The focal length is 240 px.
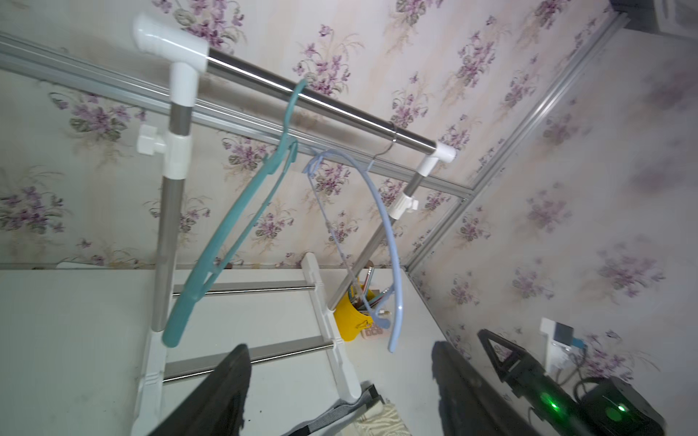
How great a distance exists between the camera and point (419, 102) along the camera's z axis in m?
0.614

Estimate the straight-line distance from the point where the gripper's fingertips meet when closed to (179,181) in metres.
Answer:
0.284

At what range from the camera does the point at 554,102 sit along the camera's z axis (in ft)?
2.432

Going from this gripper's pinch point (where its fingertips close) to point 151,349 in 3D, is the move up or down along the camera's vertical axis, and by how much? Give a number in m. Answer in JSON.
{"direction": "down", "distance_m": 0.164}

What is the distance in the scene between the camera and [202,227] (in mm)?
591

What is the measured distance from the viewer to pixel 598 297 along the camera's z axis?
2.084 feet

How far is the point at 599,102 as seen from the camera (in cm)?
66.9

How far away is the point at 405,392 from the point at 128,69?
2.758 feet

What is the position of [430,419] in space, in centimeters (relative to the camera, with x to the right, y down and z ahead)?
(21.6, 48.0, 61.0)

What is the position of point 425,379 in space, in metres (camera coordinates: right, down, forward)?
(0.226, 0.433, 0.685)

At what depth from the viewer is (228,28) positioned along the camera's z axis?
390 mm

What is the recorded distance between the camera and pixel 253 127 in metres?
0.448

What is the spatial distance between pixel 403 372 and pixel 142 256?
0.712m

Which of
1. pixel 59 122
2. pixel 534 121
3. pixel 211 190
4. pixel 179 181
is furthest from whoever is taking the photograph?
pixel 534 121

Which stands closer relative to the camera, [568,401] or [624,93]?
[568,401]

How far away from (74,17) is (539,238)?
1090mm

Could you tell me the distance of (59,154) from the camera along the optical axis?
0.406 meters

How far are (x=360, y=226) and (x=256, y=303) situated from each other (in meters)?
0.386

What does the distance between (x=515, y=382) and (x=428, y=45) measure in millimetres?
636

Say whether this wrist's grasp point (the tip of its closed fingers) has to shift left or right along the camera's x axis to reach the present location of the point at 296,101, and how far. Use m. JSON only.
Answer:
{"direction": "left", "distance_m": 0.053}

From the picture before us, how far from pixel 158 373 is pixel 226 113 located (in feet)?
1.385

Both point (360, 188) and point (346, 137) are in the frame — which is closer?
point (346, 137)

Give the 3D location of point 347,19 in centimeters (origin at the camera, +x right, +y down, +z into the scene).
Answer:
(0.5, -33.8, 44.9)

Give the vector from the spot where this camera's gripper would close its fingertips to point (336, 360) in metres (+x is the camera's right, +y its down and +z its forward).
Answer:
(-0.019, 0.269, 0.477)

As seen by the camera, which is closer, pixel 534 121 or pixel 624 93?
pixel 624 93

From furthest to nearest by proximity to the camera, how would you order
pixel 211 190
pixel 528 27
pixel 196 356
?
pixel 528 27 → pixel 211 190 → pixel 196 356

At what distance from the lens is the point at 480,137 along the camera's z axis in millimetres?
770
